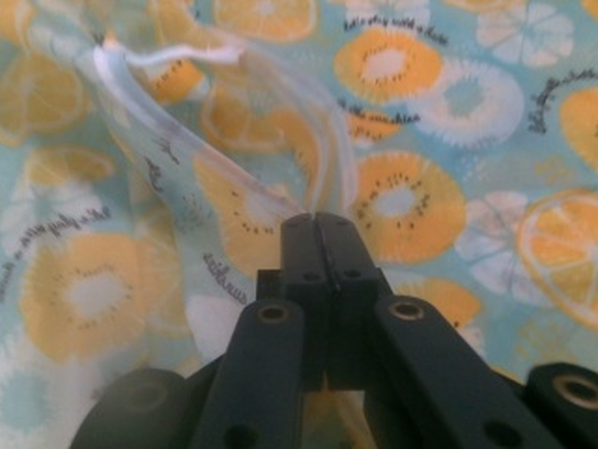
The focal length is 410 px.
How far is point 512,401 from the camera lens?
5.2cm

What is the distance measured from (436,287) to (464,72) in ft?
0.343

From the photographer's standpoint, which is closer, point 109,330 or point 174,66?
point 109,330

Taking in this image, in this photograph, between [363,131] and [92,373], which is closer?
[92,373]

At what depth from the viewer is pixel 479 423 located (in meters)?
0.049

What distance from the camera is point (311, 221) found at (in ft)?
0.367

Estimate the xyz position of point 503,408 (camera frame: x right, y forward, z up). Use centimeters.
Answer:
(2.5, 5.1, -2.3)

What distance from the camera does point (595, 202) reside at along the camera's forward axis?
0.156 meters

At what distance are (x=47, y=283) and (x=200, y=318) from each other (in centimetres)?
5.2

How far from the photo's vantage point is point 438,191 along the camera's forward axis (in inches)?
6.37

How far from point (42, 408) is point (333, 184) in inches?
4.24

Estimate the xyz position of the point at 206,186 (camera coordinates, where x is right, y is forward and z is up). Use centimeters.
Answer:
(-3.1, 13.6, 1.3)

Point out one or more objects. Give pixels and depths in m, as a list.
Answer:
- bag [165, 152]: 0.142 m

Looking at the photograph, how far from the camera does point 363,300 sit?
0.262 ft

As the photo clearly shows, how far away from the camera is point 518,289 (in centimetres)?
14.2

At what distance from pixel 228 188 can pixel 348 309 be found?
0.229 ft

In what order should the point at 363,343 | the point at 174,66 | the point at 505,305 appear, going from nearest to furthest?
1. the point at 363,343
2. the point at 505,305
3. the point at 174,66

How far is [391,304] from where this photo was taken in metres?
0.074
